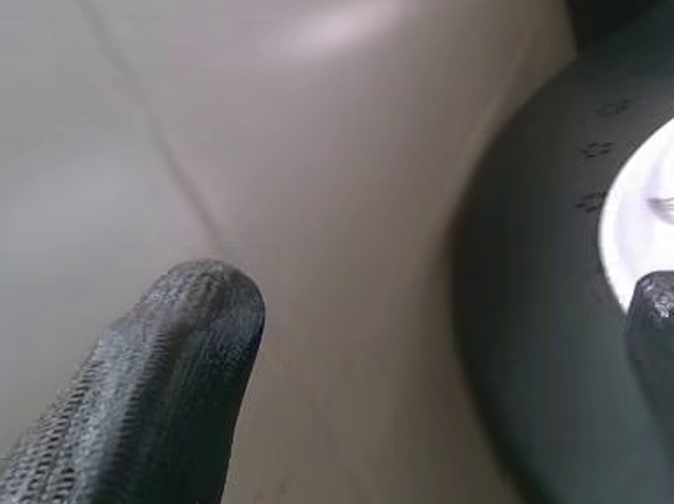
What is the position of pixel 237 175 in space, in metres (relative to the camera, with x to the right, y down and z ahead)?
(-0.034, -0.026, 0.248)

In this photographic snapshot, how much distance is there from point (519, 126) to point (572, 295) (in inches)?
7.19

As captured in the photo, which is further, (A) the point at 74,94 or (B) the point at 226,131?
(B) the point at 226,131

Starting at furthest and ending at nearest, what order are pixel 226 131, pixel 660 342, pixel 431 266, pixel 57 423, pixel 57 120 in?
pixel 431 266, pixel 226 131, pixel 57 120, pixel 660 342, pixel 57 423

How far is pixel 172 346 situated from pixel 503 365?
0.668 ft

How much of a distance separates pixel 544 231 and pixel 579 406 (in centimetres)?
10.9

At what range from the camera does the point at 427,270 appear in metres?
0.363

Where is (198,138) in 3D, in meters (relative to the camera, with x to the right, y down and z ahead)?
(-0.044, -0.037, 0.234)

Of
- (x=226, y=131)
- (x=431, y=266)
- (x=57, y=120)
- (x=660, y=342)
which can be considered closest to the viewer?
(x=660, y=342)

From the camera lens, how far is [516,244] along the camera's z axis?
12.71 inches

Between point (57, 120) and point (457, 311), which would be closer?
point (57, 120)

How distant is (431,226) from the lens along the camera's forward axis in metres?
0.372

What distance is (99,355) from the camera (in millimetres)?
78

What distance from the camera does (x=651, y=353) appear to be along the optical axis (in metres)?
0.093

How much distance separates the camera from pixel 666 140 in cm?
28.4

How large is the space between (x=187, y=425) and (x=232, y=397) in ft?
0.058

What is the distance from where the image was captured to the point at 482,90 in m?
0.454

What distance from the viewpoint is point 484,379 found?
0.263 meters

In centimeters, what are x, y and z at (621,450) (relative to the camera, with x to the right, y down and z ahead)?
(8.5, 5.9, 21.0)

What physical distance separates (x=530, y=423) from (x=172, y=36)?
16.9cm

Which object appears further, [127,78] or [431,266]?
[431,266]

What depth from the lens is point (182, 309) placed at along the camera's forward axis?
0.276 ft
